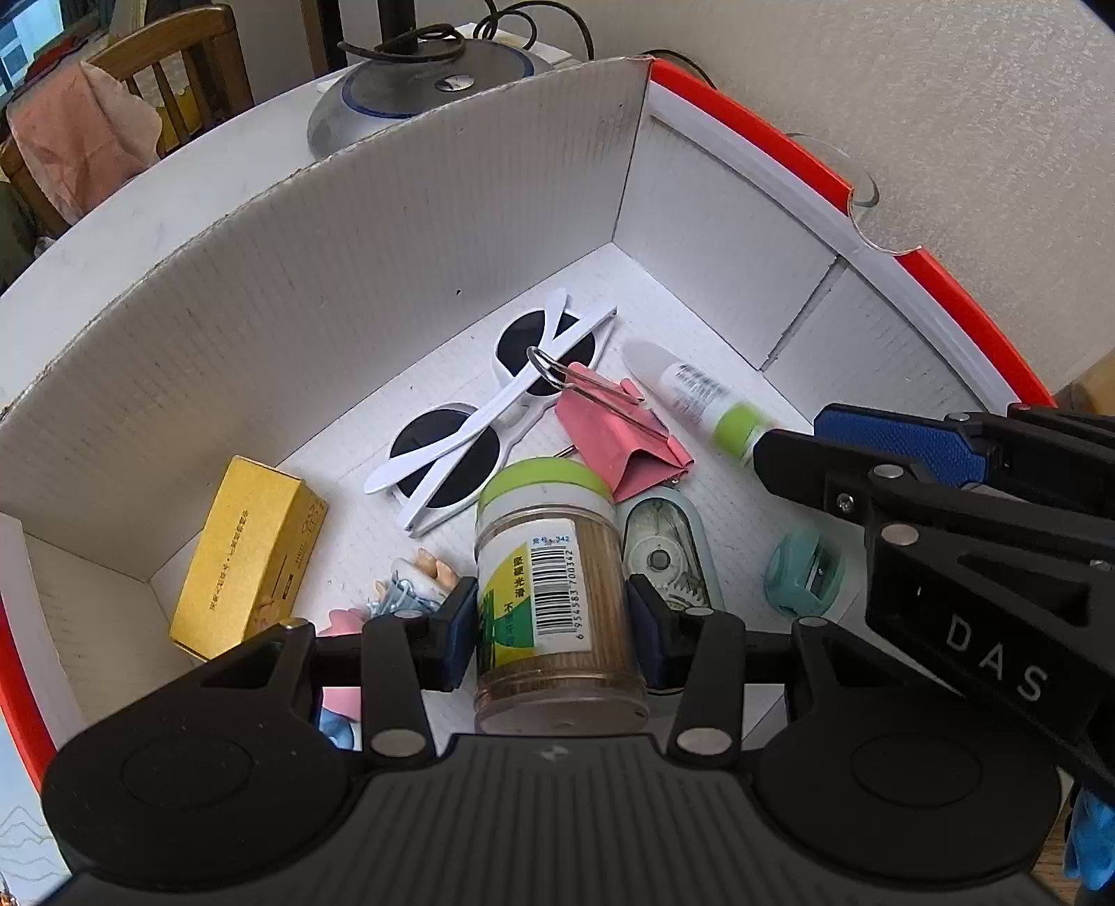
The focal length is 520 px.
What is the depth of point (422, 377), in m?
0.215
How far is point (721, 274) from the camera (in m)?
0.210
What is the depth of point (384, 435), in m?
0.204
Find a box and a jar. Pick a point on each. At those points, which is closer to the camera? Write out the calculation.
Box: pixel (261, 530), depth ≈ 15.4 cm
Jar: pixel (555, 656), depth ≈ 10.9 cm
Comparison: 10.9 < 15.4
Closer: jar
